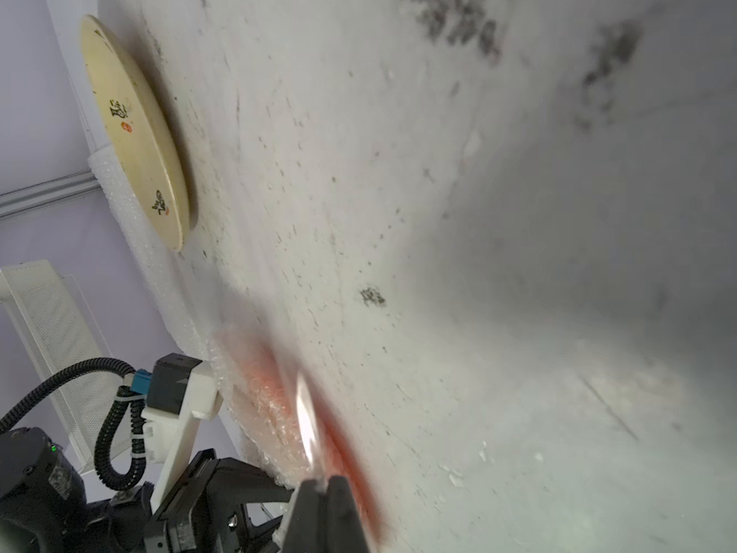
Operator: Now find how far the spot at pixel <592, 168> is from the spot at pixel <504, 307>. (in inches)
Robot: Just about 1.4 inches.
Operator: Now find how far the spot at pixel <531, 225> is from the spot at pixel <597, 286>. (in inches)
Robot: Just about 0.6 inches.
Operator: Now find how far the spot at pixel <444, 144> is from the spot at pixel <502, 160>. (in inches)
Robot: Just about 0.6 inches.
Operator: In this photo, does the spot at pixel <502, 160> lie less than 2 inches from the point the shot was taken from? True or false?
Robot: false
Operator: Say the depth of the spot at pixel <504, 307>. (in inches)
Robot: 3.8 inches from the camera.
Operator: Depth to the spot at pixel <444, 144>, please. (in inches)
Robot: Somewhere near 3.6 inches.
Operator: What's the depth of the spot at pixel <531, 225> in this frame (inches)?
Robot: I'd say 3.3 inches.
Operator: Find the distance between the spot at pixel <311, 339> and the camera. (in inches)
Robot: It's roughly 7.6 inches from the lens.
